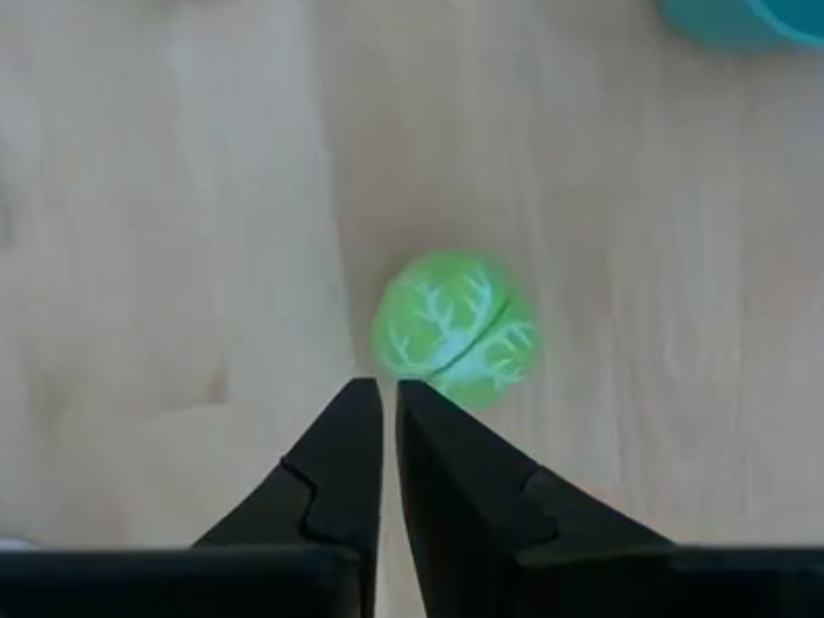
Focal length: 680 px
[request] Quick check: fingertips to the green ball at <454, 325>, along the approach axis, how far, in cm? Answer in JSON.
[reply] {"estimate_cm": 8.8}
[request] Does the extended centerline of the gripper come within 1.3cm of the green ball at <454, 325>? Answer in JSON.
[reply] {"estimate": false}
